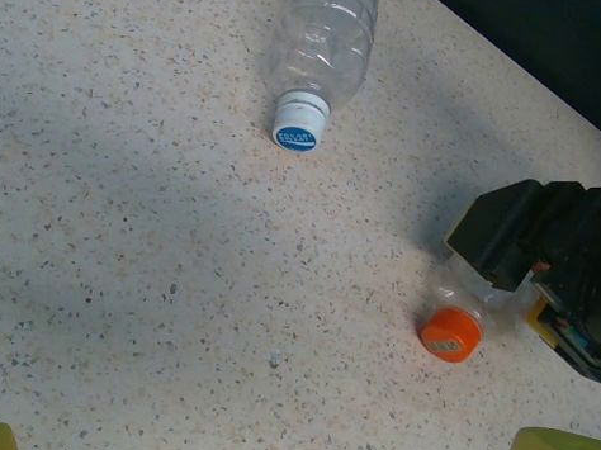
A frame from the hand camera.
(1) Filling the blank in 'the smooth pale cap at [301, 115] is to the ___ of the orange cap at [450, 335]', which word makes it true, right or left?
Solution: left
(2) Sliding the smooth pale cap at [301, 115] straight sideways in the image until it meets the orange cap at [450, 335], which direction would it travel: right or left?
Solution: right
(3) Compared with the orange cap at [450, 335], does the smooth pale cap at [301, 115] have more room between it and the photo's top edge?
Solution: no
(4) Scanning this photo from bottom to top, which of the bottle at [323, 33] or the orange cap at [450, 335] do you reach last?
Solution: the bottle
